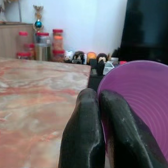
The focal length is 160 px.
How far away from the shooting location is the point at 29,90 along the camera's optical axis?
50.0 cm

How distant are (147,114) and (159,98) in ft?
0.06

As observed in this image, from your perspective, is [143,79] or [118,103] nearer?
[118,103]

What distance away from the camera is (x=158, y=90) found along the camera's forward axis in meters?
0.13

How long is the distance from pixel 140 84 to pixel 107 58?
4.329 ft

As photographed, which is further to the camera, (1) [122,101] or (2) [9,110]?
(2) [9,110]

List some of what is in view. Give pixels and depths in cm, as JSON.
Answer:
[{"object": "purple cup", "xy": [160, 120], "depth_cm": 13.1}]

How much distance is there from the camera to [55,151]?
272 mm

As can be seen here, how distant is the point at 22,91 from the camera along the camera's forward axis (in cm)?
49.1

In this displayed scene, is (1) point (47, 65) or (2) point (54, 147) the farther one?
(1) point (47, 65)

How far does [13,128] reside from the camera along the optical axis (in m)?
0.32

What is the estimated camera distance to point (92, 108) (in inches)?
2.78

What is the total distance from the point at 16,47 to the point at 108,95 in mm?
1253

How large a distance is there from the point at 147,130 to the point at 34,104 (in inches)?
15.31

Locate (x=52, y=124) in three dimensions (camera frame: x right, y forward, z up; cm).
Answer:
(-6.8, 34.5, -8.8)

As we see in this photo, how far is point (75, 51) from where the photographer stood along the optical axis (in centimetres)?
150.3

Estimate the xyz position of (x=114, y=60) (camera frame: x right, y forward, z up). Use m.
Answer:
(0.262, 1.392, 0.203)

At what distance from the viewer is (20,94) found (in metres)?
0.47
